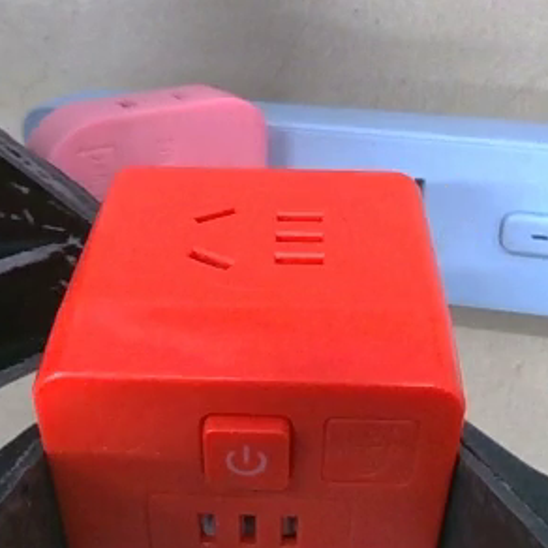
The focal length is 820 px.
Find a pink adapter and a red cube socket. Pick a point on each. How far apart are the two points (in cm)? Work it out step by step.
Pink adapter: pixel (181, 126), depth ≈ 17.7 cm
Red cube socket: pixel (252, 398), depth ≈ 10.7 cm
Difference in the image plane ≈ 5.2 cm
Depth difference = 17.7 − 10.7 = 7.0 cm
Distance = √(difference in the image plane² + depth difference²) = √(5.2² + 7.0²) = 8.7 cm
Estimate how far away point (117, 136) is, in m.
0.169
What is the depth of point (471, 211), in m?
0.201
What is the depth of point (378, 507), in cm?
11.8
